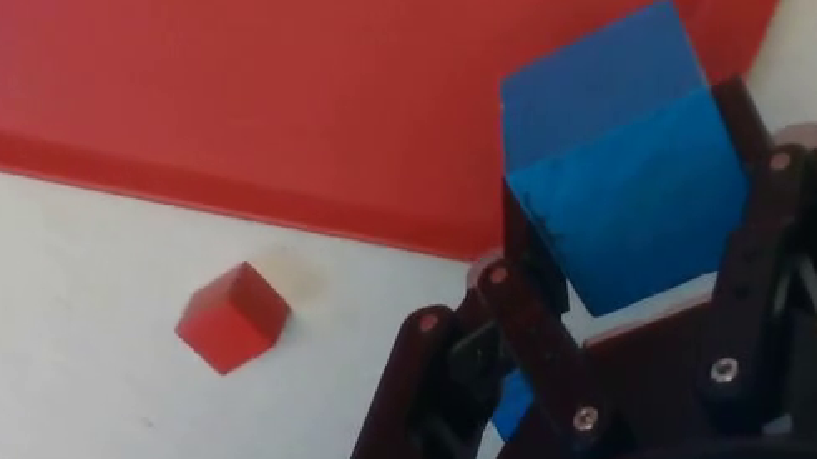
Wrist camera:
Q1. How wide do my fingers need to spread to hold the small red cube?
[a] 39 mm
[b] 18 mm
[c] 58 mm
[d] 27 mm
A1. a

Q2. Tell me the distance between the red tray at <269, 52> and the small red cube at <233, 318>.
[a] 193 mm
[b] 106 mm
[c] 58 mm
A2. b

Q3. Depth to the small red cube, please.
[a] 208 mm
[b] 401 mm
A3. b

Q4. From where this photo was taken, how far away is the red tray?
[a] 1112 mm
[b] 362 mm
[c] 526 mm
[d] 765 mm
A4. b

